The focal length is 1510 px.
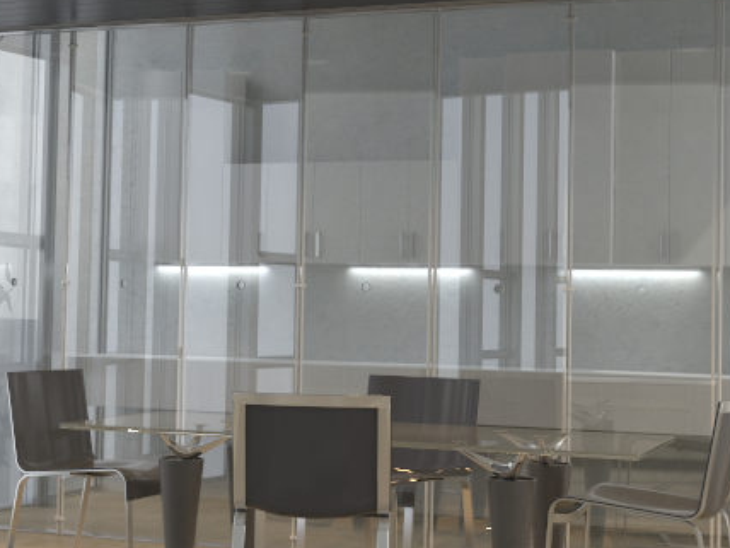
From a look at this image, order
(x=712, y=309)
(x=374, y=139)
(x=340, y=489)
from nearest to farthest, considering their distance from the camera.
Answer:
(x=340, y=489) → (x=712, y=309) → (x=374, y=139)

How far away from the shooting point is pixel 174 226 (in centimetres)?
779

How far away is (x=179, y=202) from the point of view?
25.6ft

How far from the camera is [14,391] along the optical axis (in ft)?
20.5

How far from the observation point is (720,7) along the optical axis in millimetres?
6932

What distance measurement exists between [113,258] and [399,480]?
2478mm

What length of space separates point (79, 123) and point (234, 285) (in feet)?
4.08

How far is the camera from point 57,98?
26.2 ft

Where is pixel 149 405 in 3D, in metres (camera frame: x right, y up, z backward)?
(-1.12, -0.68, -7.80)

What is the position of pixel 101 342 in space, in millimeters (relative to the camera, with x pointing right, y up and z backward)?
(-1381, -357, -7872)

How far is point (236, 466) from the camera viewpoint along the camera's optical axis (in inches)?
204

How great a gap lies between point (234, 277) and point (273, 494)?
260 centimetres

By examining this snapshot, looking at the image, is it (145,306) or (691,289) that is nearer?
(691,289)

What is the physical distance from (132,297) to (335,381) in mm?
1207

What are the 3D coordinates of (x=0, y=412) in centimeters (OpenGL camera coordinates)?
(-196, -74, -808)

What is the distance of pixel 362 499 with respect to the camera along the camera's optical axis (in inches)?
204

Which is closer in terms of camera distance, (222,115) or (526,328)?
(526,328)

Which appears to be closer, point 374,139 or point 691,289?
point 691,289

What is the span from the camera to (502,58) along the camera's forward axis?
723 centimetres

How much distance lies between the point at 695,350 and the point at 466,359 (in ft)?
3.48

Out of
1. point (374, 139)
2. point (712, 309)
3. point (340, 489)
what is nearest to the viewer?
point (340, 489)

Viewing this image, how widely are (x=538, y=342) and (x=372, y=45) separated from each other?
1.67 meters

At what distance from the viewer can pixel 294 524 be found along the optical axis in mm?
7473
